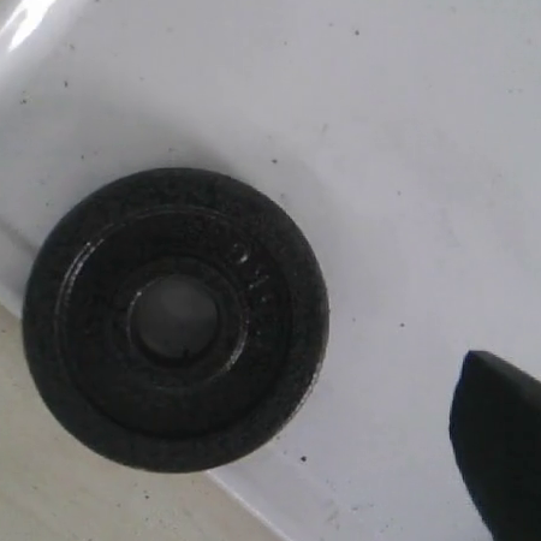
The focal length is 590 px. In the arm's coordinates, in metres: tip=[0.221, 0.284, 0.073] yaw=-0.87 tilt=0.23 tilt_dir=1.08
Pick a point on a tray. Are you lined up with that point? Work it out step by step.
Tray: pixel (409, 126)
Spot straight below the gripper: (225, 310)
Gap right in the image: about 0.056 m
Gap up in the image: about 0.057 m
Image right, in the arm's axes = (cos(yaw), sin(yaw)) = (cos(-0.87), sin(-0.87)) = (0.645, -0.764)
Image up, in the arm's axes = (-sin(yaw), cos(yaw)) = (0.764, 0.645)
Move = gap right * image right + gap up * image up = 0.056 * (0.645, -0.764) + 0.057 * (0.764, 0.645) = (0.080, -0.006) m
New position = tip + move = (0.221, 0.284) + (0.080, -0.006) = (0.301, 0.278) m
Distance to move = sqrt(0.080^2 + (-0.006)^2) = 0.080 m
Lined up (within 0.02 m)? 0.080 >= 0.02, so no
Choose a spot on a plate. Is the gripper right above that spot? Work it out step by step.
Plate: pixel (174, 319)
Spot straight below the gripper: (225, 310)
Gap right in the image: about -0.017 m
Gap up in the image: about -0.006 m
Image right, in the arm's axes = (cos(yaw), sin(yaw)) = (cos(-0.87), sin(-0.87)) = (0.645, -0.764)
Image up, in the arm's axes = (-sin(yaw), cos(yaw)) = (0.764, 0.645)
Move = gap right * image right + gap up * image up = -0.017 * (0.645, -0.764) + (-0.006) * (0.764, 0.645) = (-0.016, 0.009) m
New position = tip + move = (0.221, 0.284) + (-0.016, 0.009) = (0.205, 0.293) m
Distance to move = sqrt((-0.016)^2 + 0.009^2) = 0.018 m
Lined up (within 0.02 m)? 0.018 < 0.02, so yes
